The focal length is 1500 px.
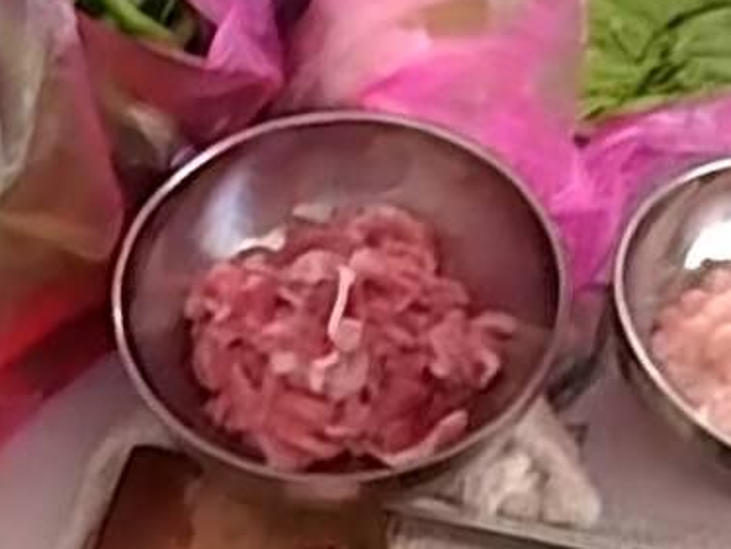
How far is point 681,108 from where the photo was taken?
0.676 m

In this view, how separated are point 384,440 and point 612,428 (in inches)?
4.65

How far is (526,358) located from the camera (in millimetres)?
596

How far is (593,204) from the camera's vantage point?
0.648m

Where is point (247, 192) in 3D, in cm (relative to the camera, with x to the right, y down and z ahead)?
(-4.9, -3.4, 61.9)

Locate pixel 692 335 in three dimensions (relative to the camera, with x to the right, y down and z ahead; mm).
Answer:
(135, 25, 633)

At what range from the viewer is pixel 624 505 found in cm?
61.5

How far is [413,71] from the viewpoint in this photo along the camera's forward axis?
617 mm

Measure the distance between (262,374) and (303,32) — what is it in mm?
158

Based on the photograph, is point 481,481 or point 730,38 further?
point 730,38

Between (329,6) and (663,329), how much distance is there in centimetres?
19.6

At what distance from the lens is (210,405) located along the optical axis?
586 millimetres

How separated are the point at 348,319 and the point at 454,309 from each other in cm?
4.6

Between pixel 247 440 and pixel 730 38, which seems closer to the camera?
pixel 247 440

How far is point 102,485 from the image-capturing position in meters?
0.601

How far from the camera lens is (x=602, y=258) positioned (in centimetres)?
65.9

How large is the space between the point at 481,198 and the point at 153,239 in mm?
137

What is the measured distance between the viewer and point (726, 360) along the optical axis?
0.615 metres

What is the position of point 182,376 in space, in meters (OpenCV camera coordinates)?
(-0.072, 0.040, 0.590)

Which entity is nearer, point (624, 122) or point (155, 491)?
point (155, 491)
